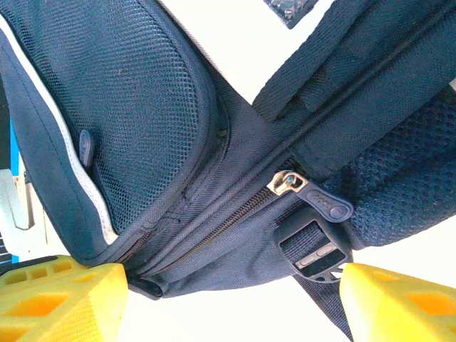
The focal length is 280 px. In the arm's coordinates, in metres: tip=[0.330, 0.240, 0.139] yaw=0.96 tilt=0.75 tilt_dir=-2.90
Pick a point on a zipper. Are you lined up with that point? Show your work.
Zipper: pixel (331, 206)
Spot straight below the gripper: (293, 245)
Gap right in the picture ≈ 0.020 m
Gap up in the picture ≈ 0.020 m
Picture right, in the arm's axes = (cos(yaw), sin(yaw)) = (cos(0.96), sin(0.96)) = (0.574, 0.819)
Picture up, in the arm's axes = (-sin(yaw), cos(yaw)) = (-0.819, 0.574)
Move = gap right × picture right + gap up × picture up = 0.020 × (0.574, 0.819) + 0.020 × (-0.819, 0.574) = (-0.005, 0.028) m
Target = tip + move = (0.330, 0.240) + (-0.005, 0.028) = (0.325, 0.268) m
Distance to move = √((-0.005)² + 0.028²) = 0.028 m
Lined up (within 0.02 m)? 0.028 ≥ 0.02, so no
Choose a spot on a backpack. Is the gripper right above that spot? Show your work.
Backpack: pixel (172, 174)
Spot straight below the gripper: (293, 245)
Gap right in the picture ≈ -0.033 m
Gap up in the picture ≈ 0.035 m
Picture right, in the arm's axes = (cos(yaw), sin(yaw)) = (cos(0.96), sin(0.96)) = (0.574, 0.819)
Picture up, in the arm's axes = (-sin(yaw), cos(yaw)) = (-0.819, 0.574)
Move = gap right × picture right + gap up × picture up = -0.033 × (0.574, 0.819) + 0.035 × (-0.819, 0.574) = (-0.048, -0.007) m
Target = tip + move = (0.330, 0.240) + (-0.048, -0.007) = (0.282, 0.233) m
Distance to move = √((-0.048)² + (-0.007)²) = 0.049 m
Lined up (within 0.02 m)? 0.049 ≥ 0.02, so no
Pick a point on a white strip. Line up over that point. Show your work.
White strip: pixel (110, 235)
Spot straight below the gripper: (293, 245)
Gap right in the picture ≈ -0.077 m
Gap up in the picture ≈ 0.004 m
Picture right, in the arm's axes = (cos(yaw), sin(yaw)) = (cos(0.96), sin(0.96)) = (0.574, 0.819)
Picture up, in the arm's axes = (-sin(yaw), cos(yaw)) = (-0.819, 0.574)
Move = gap right × picture right + gap up × picture up = -0.077 × (0.574, 0.819) + 0.004 × (-0.819, 0.574) = (-0.047, -0.061) m
Target = tip + move = (0.330, 0.240) + (-0.047, -0.061) = (0.283, 0.179) m
Distance to move = √((-0.047)² + (-0.061)²) = 0.077 m
Lined up already (within 0.02 m)? 0.077 ≥ 0.02, so no
